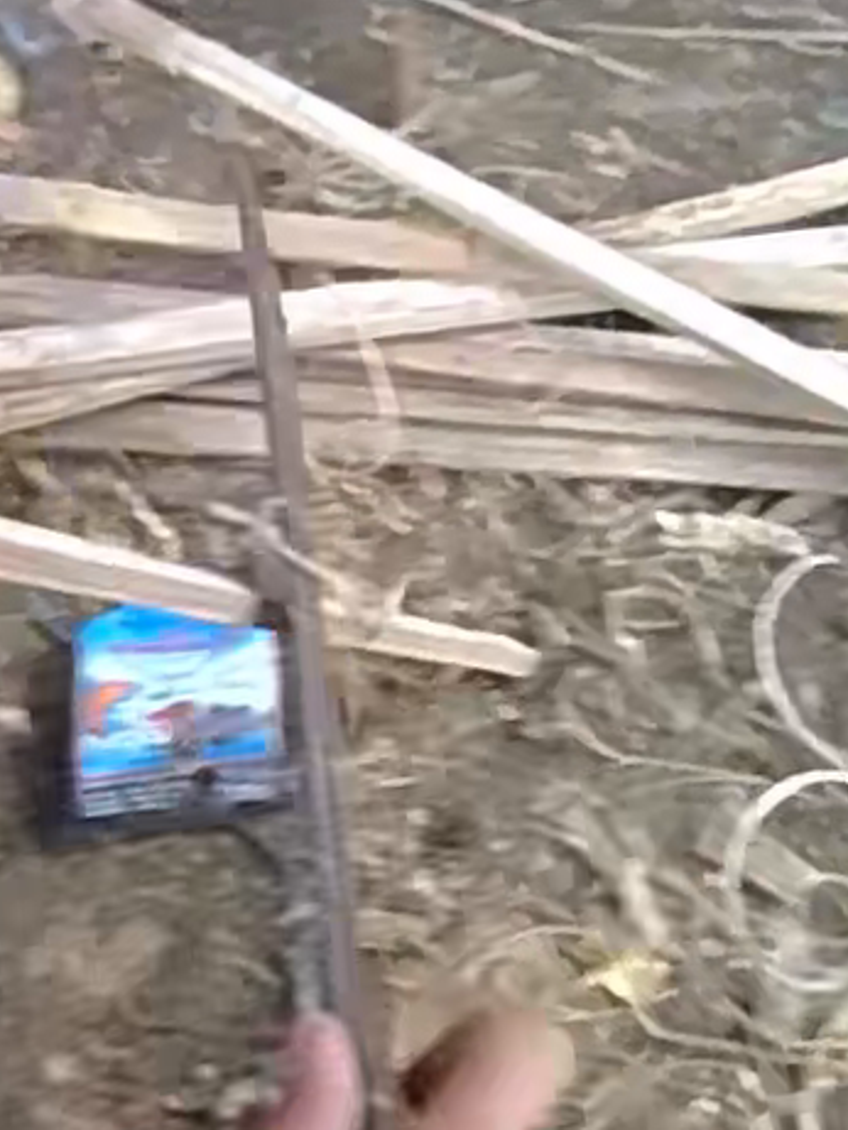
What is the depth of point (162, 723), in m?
0.554
